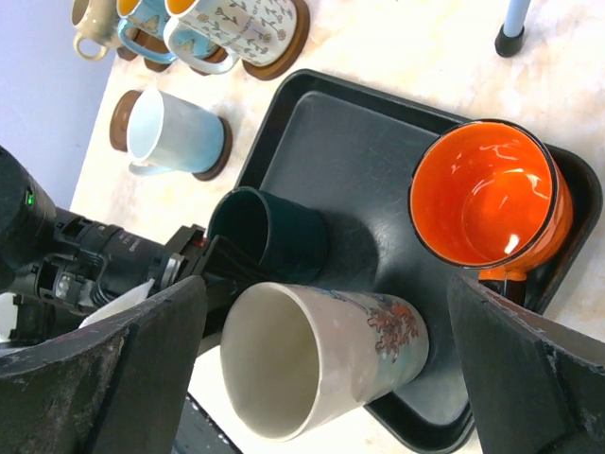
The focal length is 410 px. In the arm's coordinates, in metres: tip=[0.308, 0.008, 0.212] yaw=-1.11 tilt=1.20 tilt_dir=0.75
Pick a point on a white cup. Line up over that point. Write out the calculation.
White cup: at (324, 347)
Spot straight below the gripper: (487, 308)
Offset right in the picture ~ -0.050 m
Offset up in the picture ~ -0.025 m
Picture right, in the arm's axes = (cos(yaw), sin(yaw)) = (cos(-1.11), sin(-1.11)) = (0.445, -0.896)
Picture up, in the arm's axes = (-sin(yaw), cos(yaw)) = (0.896, 0.445)
Move = offset right * picture right + offset up * picture up = -0.050 * (0.445, -0.896) + (-0.025) * (0.896, 0.445) = (-0.045, 0.034) m
New position = tip + move = (0.308, 0.008) + (-0.045, 0.034) = (0.263, 0.042) m
Distance to move = sqrt((-0.045)**2 + 0.034**2) = 0.056 m
Lined up already (within 0.02 m)? 0.056 >= 0.02, so no
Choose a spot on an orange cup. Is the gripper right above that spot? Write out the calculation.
Orange cup: at (489, 188)
Spot straight below the gripper: (487, 308)
Offset right in the picture ~ 0.012 m
Offset up in the picture ~ 0.089 m
Picture right, in the arm's axes = (cos(yaw), sin(yaw)) = (cos(-1.11), sin(-1.11)) = (0.445, -0.896)
Picture up, in the arm's axes = (-sin(yaw), cos(yaw)) = (0.896, 0.445)
Move = offset right * picture right + offset up * picture up = 0.012 * (0.445, -0.896) + 0.089 * (0.896, 0.445) = (0.085, 0.029) m
New position = tip + move = (0.308, 0.008) + (0.085, 0.029) = (0.393, 0.037) m
Distance to move = sqrt(0.085**2 + 0.029**2) = 0.090 m
Lined up (within 0.02 m)? 0.090 >= 0.02, so no
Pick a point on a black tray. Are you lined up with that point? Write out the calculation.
Black tray: at (344, 139)
Spot straight below the gripper: (487, 308)
Offset right in the picture ~ -0.128 m
Offset up in the picture ~ 0.173 m
Picture right, in the arm's axes = (cos(yaw), sin(yaw)) = (cos(-1.11), sin(-1.11)) = (0.445, -0.896)
Picture up, in the arm's axes = (-sin(yaw), cos(yaw)) = (0.896, 0.445)
Move = offset right * picture right + offset up * picture up = -0.128 * (0.445, -0.896) + 0.173 * (0.896, 0.445) = (0.098, 0.192) m
New position = tip + move = (0.308, 0.008) + (0.098, 0.192) = (0.406, 0.200) m
Distance to move = sqrt(0.098**2 + 0.192**2) = 0.216 m
Lined up (within 0.02 m)? 0.216 >= 0.02, so no
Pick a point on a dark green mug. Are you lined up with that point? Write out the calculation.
Dark green mug: at (271, 227)
Spot straight below the gripper: (487, 308)
Offset right in the picture ~ -0.146 m
Offset up in the picture ~ 0.067 m
Picture right, in the arm's axes = (cos(yaw), sin(yaw)) = (cos(-1.11), sin(-1.11)) = (0.445, -0.896)
Picture up, in the arm's axes = (-sin(yaw), cos(yaw)) = (0.896, 0.445)
Move = offset right * picture right + offset up * picture up = -0.146 * (0.445, -0.896) + 0.067 * (0.896, 0.445) = (-0.005, 0.161) m
New position = tip + move = (0.308, 0.008) + (-0.005, 0.161) = (0.303, 0.169) m
Distance to move = sqrt((-0.005)**2 + 0.161**2) = 0.161 m
Lined up (within 0.02 m)? 0.161 >= 0.02, so no
